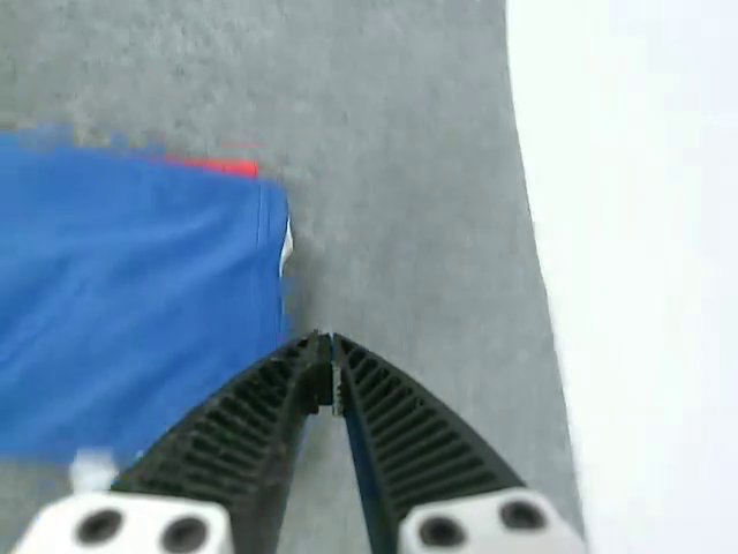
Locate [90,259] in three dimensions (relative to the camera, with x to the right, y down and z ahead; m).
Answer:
(-0.126, -0.005, 0.244)

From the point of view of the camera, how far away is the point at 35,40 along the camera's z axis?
0.312m

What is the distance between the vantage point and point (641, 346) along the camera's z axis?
40.6cm

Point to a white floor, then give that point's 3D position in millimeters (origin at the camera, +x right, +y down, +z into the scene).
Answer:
(622,230), at (205, -31, 414)

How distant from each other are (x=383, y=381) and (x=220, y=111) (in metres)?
0.295

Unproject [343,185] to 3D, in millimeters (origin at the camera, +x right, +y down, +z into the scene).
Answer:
(-14, -63, 392)

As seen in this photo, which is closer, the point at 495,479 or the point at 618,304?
the point at 495,479

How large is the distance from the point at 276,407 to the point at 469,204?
364 mm

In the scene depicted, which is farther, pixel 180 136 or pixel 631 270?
pixel 631 270

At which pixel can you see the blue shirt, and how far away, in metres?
[127,299], 0.244 metres

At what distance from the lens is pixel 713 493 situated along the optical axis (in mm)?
368

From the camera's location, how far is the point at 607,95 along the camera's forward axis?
0.417 meters

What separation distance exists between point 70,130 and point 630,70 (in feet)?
1.286

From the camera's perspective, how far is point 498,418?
41.6 cm

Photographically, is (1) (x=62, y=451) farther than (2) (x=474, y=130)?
No

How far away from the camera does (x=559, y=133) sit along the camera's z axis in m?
0.457

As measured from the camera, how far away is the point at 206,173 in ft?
0.926

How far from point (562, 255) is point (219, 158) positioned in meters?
0.299

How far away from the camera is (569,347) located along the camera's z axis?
45.8 cm
